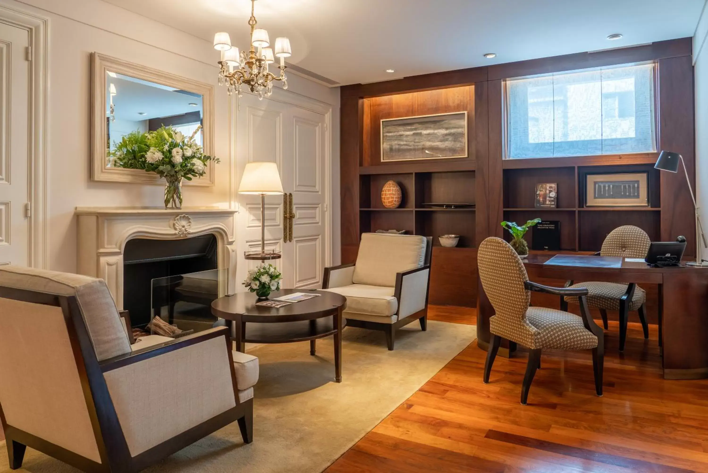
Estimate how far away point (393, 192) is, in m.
6.262
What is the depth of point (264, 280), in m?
3.398
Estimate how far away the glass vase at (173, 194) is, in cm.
402.3
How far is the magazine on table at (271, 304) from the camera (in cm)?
327.3
